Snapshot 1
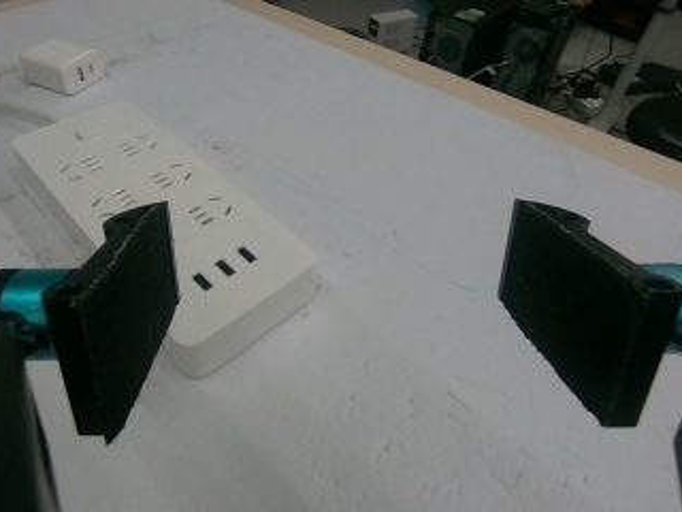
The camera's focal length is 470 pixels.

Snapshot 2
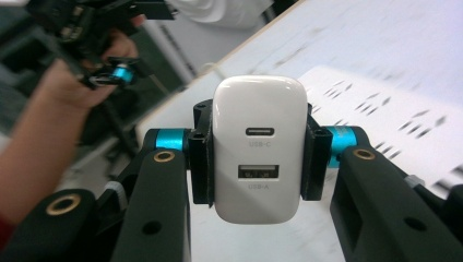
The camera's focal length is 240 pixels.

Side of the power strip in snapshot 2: right.
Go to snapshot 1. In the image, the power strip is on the left.
